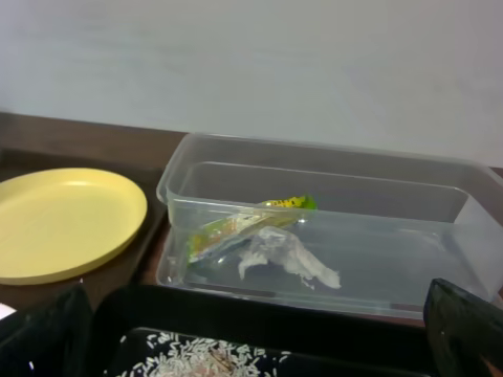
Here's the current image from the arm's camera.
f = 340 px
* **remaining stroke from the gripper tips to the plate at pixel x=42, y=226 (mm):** 232
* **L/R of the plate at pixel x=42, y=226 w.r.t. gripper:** left
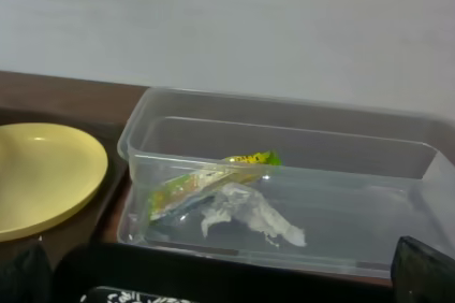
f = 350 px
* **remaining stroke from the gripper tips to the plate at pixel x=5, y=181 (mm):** 235
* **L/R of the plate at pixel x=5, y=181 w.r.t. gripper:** left
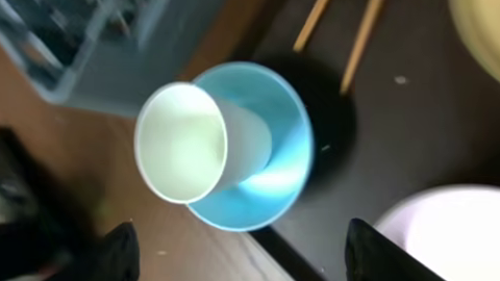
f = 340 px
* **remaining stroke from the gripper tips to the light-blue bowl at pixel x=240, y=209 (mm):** 142
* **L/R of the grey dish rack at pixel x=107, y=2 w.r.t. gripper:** left
